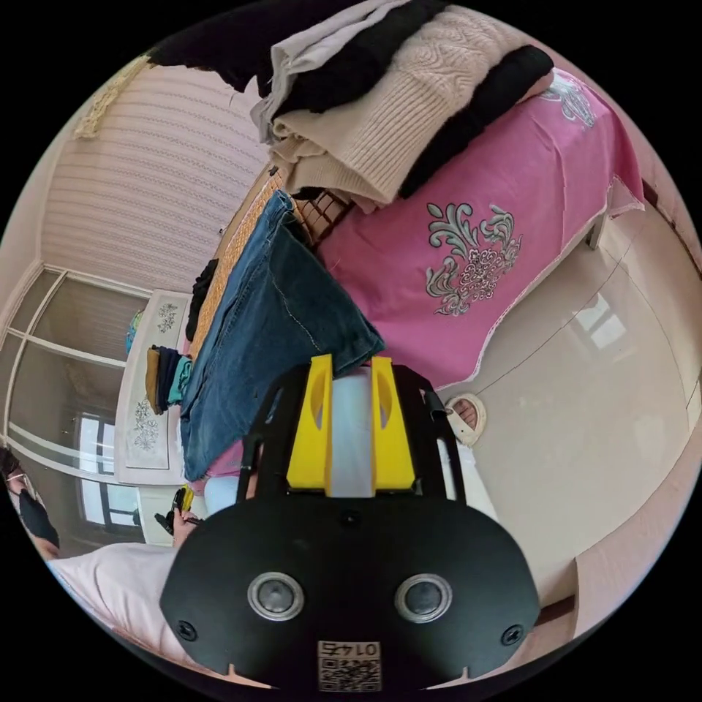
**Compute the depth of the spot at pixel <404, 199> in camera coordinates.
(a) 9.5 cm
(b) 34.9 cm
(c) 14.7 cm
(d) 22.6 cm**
c

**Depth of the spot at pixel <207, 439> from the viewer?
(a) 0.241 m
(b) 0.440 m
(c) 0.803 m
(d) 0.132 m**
b

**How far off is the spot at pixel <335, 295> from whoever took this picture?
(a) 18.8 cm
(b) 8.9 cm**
a

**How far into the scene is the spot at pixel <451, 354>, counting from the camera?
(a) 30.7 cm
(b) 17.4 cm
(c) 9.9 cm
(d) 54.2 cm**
a

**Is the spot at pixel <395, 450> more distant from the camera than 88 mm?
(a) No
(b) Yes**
a

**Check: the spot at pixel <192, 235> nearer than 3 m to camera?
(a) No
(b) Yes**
b

